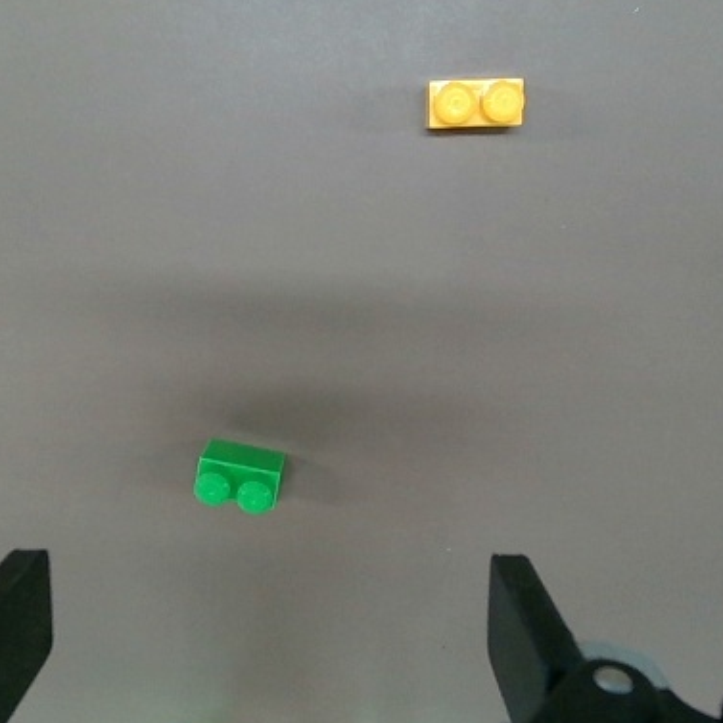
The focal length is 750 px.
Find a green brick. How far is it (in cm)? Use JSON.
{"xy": [240, 472], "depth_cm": 55.7}
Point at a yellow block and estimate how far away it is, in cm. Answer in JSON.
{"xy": [461, 102], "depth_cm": 48.5}
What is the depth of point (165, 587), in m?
0.62
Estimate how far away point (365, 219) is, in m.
0.55
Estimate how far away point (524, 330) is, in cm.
56.3
